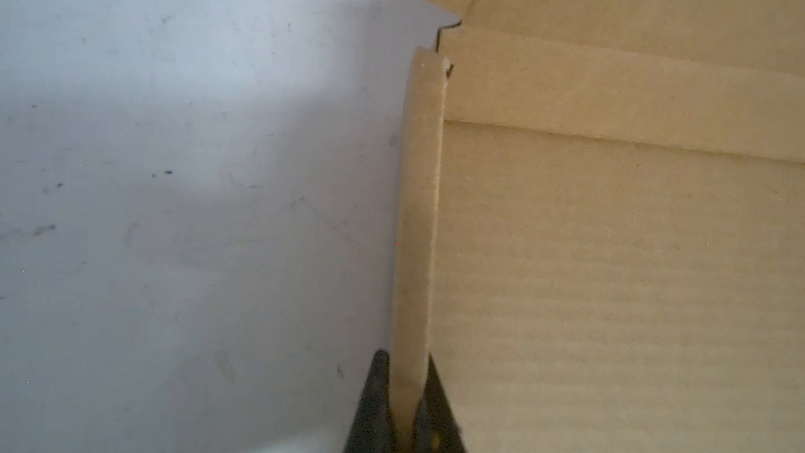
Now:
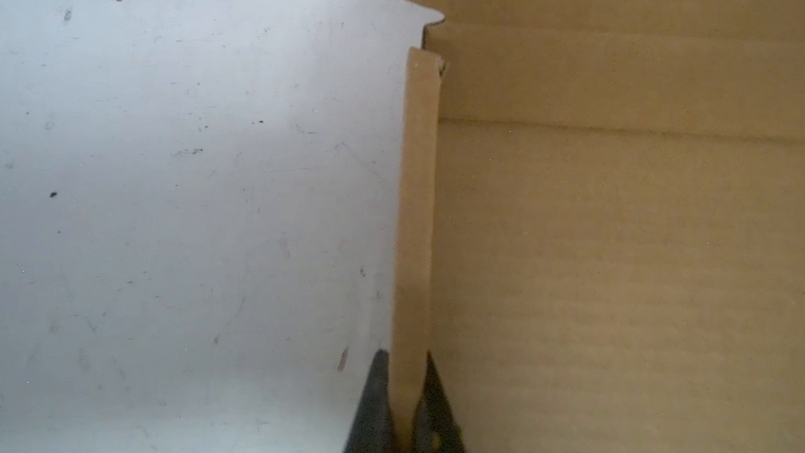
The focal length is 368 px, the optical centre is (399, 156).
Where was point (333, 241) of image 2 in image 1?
[298, 338]
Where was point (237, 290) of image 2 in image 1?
[149, 449]
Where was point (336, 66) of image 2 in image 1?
[284, 88]
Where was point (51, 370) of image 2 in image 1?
out of view
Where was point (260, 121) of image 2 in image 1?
[168, 171]
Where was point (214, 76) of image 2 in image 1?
[67, 93]
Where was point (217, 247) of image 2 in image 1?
[104, 390]
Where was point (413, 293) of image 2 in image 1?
moved
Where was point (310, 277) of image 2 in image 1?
[269, 396]
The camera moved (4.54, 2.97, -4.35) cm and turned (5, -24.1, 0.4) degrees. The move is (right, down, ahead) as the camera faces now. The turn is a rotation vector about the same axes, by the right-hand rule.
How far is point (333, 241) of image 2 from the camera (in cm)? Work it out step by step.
In image 1: (298, 338)
Lens distortion: small, but non-square pixels can throw off triangulation
Depth ≈ 15.7 cm
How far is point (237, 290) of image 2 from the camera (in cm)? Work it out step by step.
In image 1: (149, 449)
Lens distortion: small, but non-square pixels can throw off triangulation
Depth ≈ 15.2 cm
